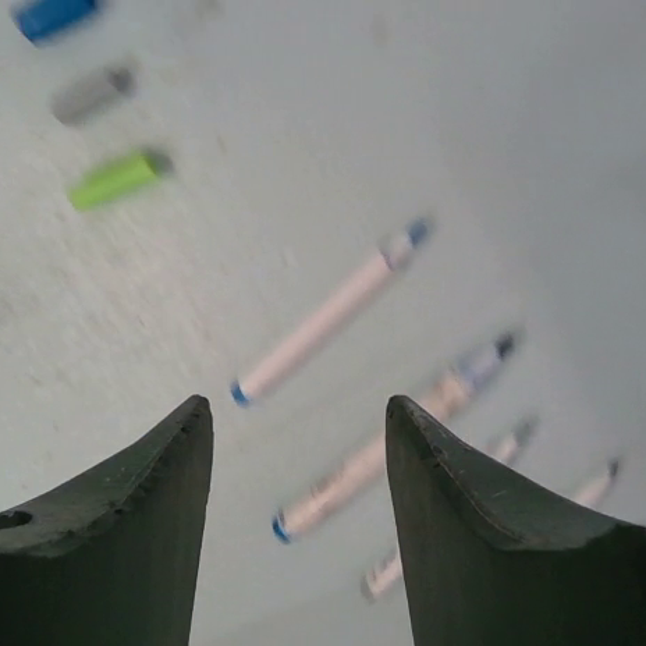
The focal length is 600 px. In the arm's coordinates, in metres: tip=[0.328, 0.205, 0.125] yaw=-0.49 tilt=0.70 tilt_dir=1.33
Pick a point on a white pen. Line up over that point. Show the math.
White pen: pixel (400, 244)
Where the gripper would land: (354, 320)
Offset right in the picture ≈ 0.019 m
Offset up in the picture ≈ 0.033 m
Picture right, in the arm's axes = (cos(yaw), sin(yaw)) = (cos(-0.49), sin(-0.49)) = (0.882, -0.471)
Picture up, in the arm's axes = (-sin(yaw), cos(yaw)) = (0.471, 0.882)
Move = offset right * picture right + offset up * picture up = 0.019 * (0.882, -0.471) + 0.033 * (0.471, 0.882) = (0.032, 0.020) m
New position = tip + move = (0.328, 0.205) + (0.032, 0.020) = (0.360, 0.225) m
Distance to move = sqrt(0.032^2 + 0.020^2) = 0.038 m
Already lined up (within 0.02 m)? 0.038 >= 0.02, so no
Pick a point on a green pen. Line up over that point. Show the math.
Green pen: pixel (132, 170)
Where the gripper would land: (354, 320)
Offset right in the picture ≈ -0.093 m
Offset up in the picture ≈ 0.064 m
Picture right, in the arm's axes = (cos(yaw), sin(yaw)) = (cos(-0.49), sin(-0.49)) = (0.882, -0.471)
Picture up, in the arm's axes = (-sin(yaw), cos(yaw)) = (0.471, 0.882)
Move = offset right * picture right + offset up * picture up = -0.093 * (0.882, -0.471) + 0.064 * (0.471, 0.882) = (-0.052, 0.100) m
New position = tip + move = (0.328, 0.205) + (-0.052, 0.100) = (0.276, 0.305) m
Distance to move = sqrt((-0.052)^2 + 0.100^2) = 0.113 m
Already lined up (within 0.02 m)? 0.113 >= 0.02, so no
